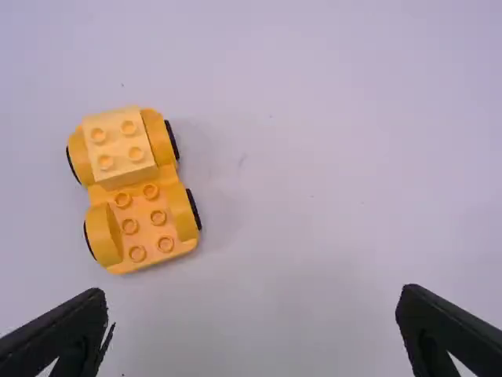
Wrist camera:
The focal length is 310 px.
**Question:** With 3.4 cm more along my pointing direction, would I still be short of the yellow car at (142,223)?
**Answer:** yes

**Question:** Which way and how far, horizontally and vertically, to line the fingers up with the light yellow block at (119,149)?
**Answer:** 7.3 cm left, then 2.1 cm up

**Question:** Which direction, left or right, aligns the end effector with the yellow car?
**Answer:** left

